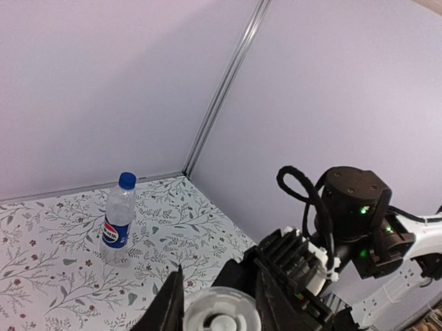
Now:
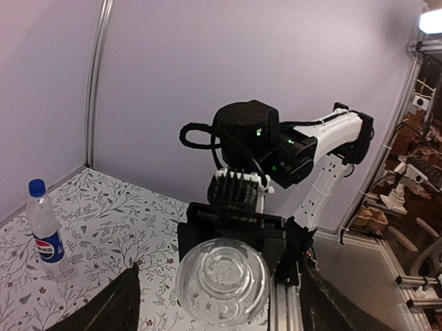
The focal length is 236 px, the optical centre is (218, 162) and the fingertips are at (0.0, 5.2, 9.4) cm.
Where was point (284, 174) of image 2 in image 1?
[368, 263]
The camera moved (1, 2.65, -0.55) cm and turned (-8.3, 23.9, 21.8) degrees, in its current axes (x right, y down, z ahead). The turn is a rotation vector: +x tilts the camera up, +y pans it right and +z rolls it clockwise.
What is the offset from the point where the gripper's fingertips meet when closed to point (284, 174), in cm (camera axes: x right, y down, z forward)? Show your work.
Same point in image 1: (368, 263)
Lens distortion: too large to triangulate
Depth ~ 30.1 cm
Right of the camera ~ 8.6 cm
Down from the camera ~ 1.5 cm
From the fingertips = (right, down, depth) - fingertips = (8.6, 1.5, 30.1) - (0.0, 5.2, 9.4) = (8.6, -3.7, 20.7) cm
If I closed now, would that point be between the fingertips? no
